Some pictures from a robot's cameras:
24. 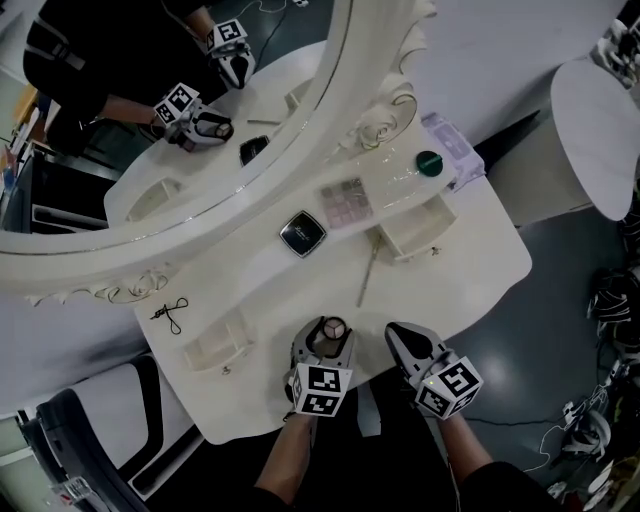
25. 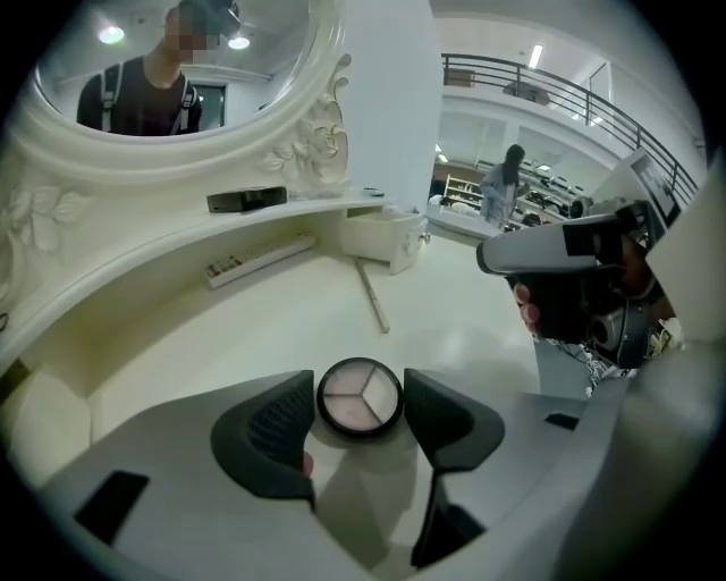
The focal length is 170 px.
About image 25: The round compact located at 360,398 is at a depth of 8 centimetres.
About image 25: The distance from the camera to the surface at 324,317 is 16 centimetres.
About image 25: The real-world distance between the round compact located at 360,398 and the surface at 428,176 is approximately 170 centimetres.
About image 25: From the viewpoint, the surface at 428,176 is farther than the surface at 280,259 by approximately 104 centimetres.
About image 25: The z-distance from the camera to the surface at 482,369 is 12 centimetres.
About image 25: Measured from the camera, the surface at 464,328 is 16 centimetres away.
